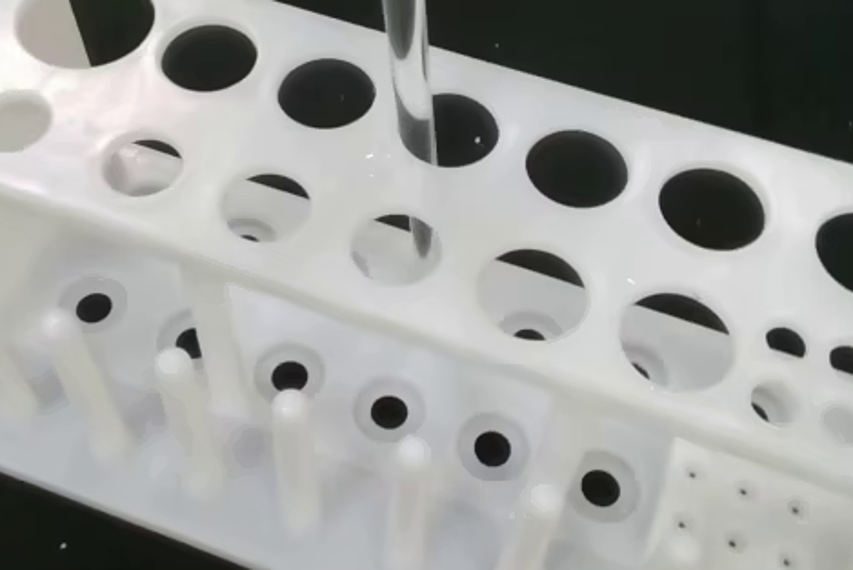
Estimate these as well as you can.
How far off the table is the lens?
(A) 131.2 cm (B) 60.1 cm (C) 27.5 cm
(C)
